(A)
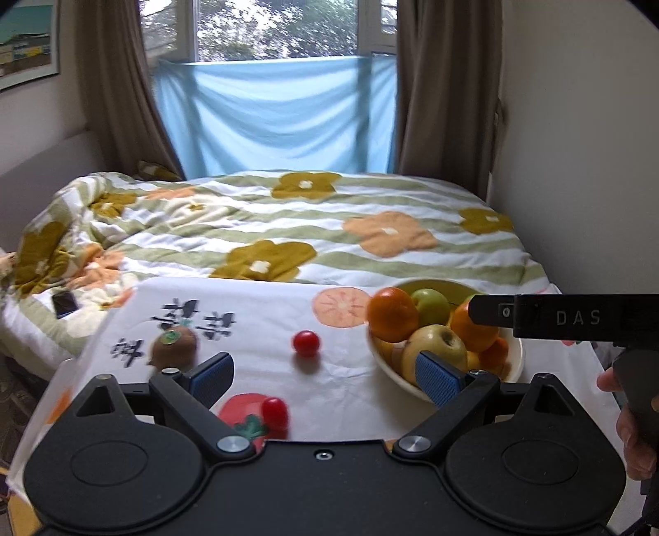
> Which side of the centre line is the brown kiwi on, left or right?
left
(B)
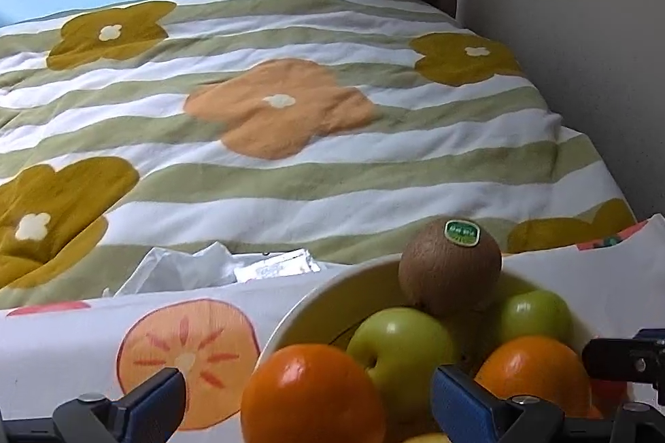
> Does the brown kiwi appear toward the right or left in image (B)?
right
